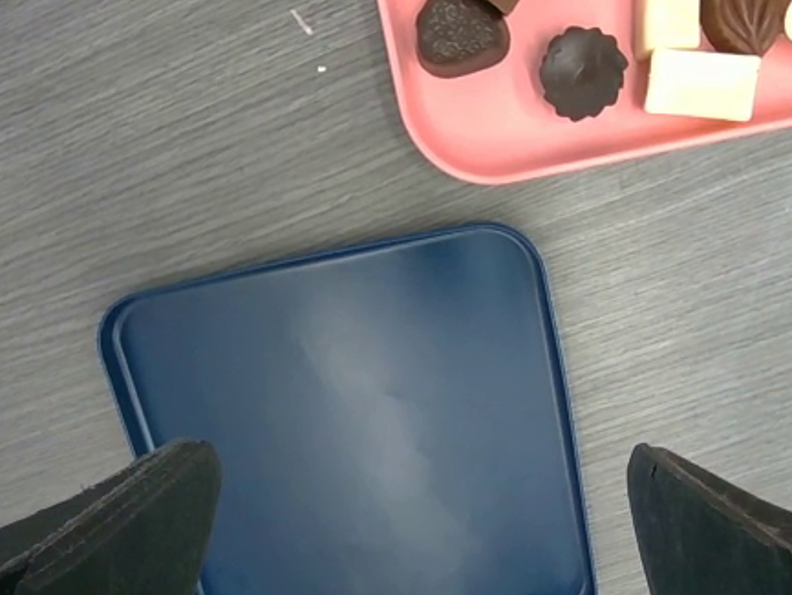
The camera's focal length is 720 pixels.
Would the gripper's fingertips be past the pink tray @ (485, 129) after a 40cm push forward?
Yep
which direction should the gripper slide sideways so it gets farther from the blue lid?
right
Would a 5cm advance along the gripper axis leave the fingertips short of the level of the blue lid?
Yep
The pink tray @ (485, 129) right or left of gripper?
right
Regarding the picture, is the pink tray @ (485, 129) down or up from the blue lid?
up
